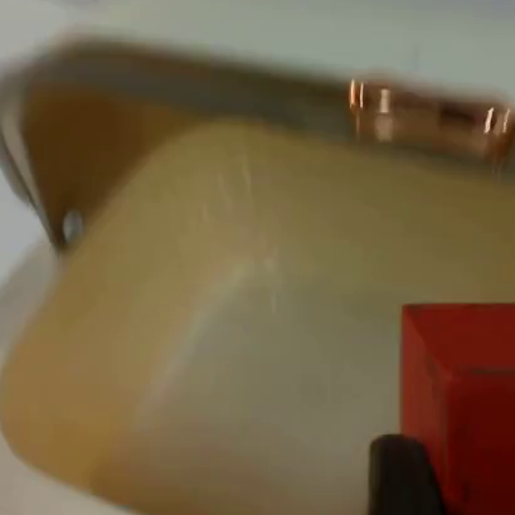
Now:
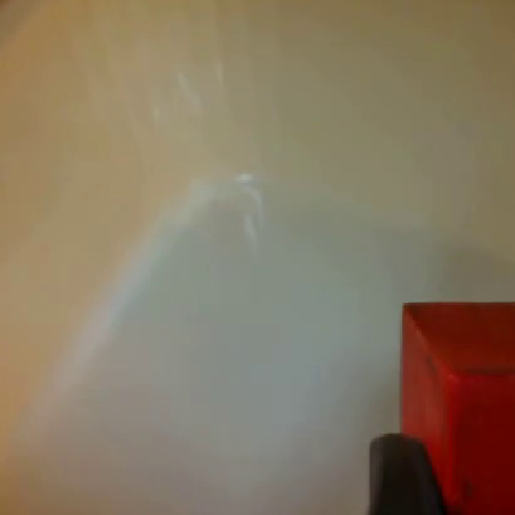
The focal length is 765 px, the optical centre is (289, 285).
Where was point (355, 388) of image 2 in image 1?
[352, 422]
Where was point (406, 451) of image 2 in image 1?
on the gripper
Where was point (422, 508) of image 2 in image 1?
on the gripper
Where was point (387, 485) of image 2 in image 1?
on the gripper
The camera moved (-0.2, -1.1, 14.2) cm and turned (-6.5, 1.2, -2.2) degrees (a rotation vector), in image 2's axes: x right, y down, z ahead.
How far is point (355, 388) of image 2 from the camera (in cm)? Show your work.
Match in image 1: (352, 422)
Lens distortion: small
With the camera's turn undone = (352, 422) rotated by (6.5, -1.2, 2.2) degrees = (332, 336)
Shift in y = 336 - 388 = -52 px
Pixels from centre = 336 - 285 = 51 px
Depth = (focal length × move down - pixels from centre × move ahead) / shift = (765 × (-1.1) - 51 × 14.2) / (-52) = (-841.5 - 724.2) / (-52) = -1565.7 / (-52) = 30.1 cm
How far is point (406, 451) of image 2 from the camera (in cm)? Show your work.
Match in image 1: it moves with the camera, so can't triangulate
Depth by eye ≈ 10.7 cm
